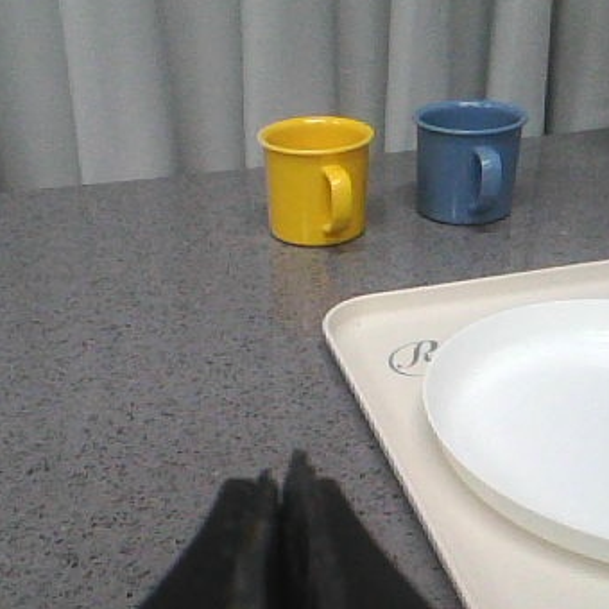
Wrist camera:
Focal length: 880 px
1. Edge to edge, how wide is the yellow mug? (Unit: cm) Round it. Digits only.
7
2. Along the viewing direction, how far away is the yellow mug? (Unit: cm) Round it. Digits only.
55
